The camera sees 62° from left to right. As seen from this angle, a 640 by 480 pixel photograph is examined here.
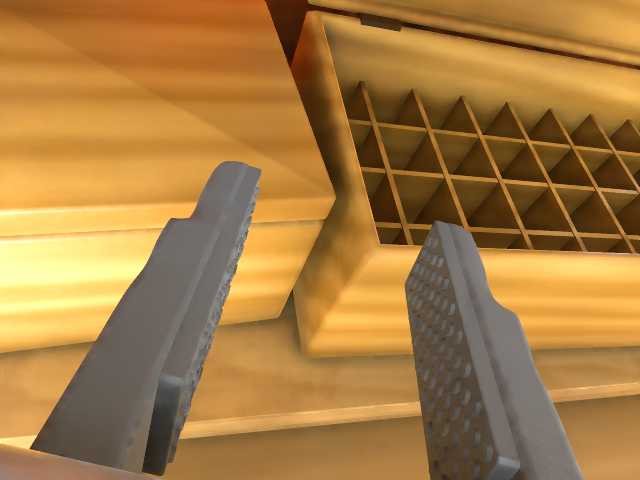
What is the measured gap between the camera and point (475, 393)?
8.7 centimetres

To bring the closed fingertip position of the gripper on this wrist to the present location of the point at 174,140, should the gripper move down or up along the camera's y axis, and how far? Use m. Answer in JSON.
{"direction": "up", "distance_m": 0.028}

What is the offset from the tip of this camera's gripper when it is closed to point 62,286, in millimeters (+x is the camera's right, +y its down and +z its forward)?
(-102, 26, 53)

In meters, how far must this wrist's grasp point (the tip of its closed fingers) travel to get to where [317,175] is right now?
0.061

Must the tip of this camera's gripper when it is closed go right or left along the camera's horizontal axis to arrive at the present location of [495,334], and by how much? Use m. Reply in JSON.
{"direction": "right", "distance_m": 0.027}

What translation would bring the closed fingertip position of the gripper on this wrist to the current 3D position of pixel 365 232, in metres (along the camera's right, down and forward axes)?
(0.012, 0.005, 0.056)

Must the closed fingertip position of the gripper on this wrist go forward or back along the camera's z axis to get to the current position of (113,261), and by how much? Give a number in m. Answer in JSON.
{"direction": "forward", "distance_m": 0.048}

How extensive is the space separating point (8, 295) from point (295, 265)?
111mm

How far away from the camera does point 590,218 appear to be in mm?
327

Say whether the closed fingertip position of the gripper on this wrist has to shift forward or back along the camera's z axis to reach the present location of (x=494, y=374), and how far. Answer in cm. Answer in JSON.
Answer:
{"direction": "back", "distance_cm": 5.7}

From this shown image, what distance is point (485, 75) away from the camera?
0.331 metres

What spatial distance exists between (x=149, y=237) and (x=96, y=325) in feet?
0.223

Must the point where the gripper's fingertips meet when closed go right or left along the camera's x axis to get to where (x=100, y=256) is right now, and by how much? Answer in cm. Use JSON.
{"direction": "left", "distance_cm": 8.4}

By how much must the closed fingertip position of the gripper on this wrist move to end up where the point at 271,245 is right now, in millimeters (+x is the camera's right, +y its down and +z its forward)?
(-25, 10, 68)

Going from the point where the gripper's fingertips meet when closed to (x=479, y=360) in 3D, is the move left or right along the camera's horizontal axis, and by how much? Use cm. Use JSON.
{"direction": "right", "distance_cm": 2.3}

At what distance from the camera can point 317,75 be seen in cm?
26.0

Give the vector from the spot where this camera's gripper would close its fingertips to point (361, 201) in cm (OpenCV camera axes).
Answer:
(1.1, -0.7, 6.4)

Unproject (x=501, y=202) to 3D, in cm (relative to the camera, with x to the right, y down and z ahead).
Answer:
(10.3, -2.1, 29.9)

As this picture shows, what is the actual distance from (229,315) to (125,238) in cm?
8.6

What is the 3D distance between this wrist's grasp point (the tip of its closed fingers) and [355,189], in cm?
6.9
